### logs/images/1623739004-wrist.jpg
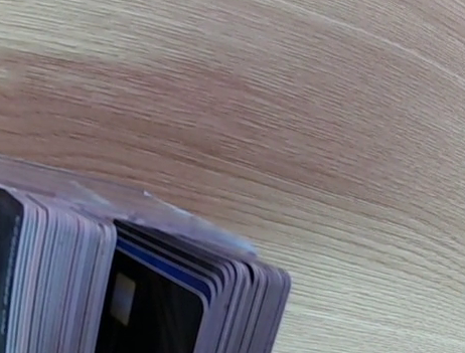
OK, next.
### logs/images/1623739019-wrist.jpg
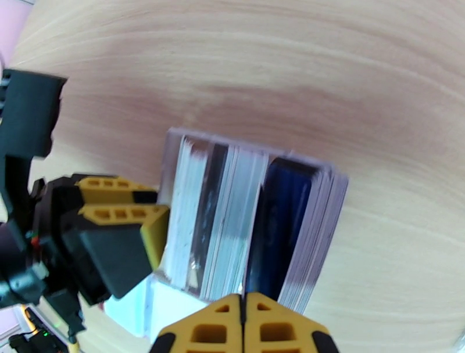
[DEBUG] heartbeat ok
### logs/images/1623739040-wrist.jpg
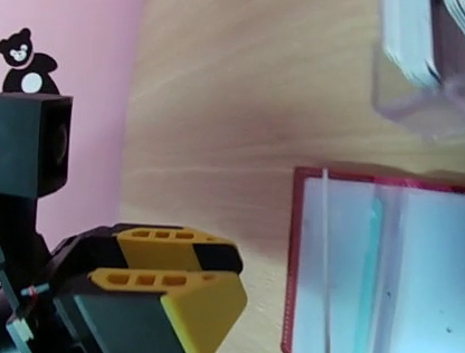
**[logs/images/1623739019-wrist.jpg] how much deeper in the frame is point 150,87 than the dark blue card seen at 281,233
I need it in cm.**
Approximately 8.9 centimetres.

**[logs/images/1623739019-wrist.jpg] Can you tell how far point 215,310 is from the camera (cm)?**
That's 7.5 centimetres.

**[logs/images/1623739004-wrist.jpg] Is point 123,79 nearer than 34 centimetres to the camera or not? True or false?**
True.

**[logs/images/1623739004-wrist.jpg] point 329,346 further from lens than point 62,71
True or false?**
True.

